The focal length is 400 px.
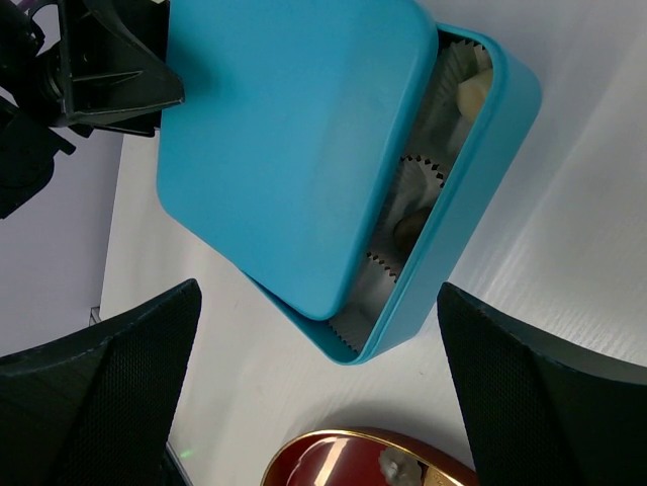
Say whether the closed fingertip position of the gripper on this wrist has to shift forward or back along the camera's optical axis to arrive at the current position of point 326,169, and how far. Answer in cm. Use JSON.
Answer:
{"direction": "forward", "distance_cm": 5.9}

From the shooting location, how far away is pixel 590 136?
187 millimetres

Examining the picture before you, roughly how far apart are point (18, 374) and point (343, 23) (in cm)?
18.5

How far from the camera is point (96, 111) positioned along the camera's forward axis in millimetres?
244

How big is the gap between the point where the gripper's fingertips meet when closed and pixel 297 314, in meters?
0.116

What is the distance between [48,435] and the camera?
2.66 inches

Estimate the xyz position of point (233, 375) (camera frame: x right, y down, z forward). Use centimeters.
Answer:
(-9.5, 13.7, 40.9)

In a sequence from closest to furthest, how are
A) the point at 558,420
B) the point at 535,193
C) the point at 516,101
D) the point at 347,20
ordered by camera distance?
the point at 558,420, the point at 516,101, the point at 347,20, the point at 535,193

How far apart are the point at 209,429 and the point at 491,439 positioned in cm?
42.4

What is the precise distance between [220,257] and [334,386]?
17.6 centimetres

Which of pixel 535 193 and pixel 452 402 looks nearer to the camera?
pixel 535 193

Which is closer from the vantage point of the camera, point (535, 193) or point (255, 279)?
point (535, 193)

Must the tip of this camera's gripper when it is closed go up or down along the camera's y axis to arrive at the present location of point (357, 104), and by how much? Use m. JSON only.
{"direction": "up", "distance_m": 0.084}

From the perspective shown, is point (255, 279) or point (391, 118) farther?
point (255, 279)

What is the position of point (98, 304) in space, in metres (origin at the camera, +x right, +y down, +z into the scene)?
(-0.404, 0.110, 0.701)

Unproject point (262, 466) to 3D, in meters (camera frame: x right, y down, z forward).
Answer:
(-0.062, 0.220, 0.388)

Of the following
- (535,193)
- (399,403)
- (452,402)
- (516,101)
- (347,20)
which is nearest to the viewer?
(516,101)

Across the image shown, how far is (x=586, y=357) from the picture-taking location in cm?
8.1

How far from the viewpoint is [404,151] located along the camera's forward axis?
0.220 metres

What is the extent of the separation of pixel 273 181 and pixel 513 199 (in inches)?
5.26

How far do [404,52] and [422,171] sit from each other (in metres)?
0.066

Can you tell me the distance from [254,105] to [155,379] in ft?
0.546

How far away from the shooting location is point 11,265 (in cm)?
56.4

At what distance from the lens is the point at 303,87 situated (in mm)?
207

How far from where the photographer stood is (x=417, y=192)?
8.80 inches

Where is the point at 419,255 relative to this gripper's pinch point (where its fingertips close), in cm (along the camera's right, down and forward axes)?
(4.3, -1.2, 2.0)

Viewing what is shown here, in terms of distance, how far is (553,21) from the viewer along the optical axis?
19.3 centimetres
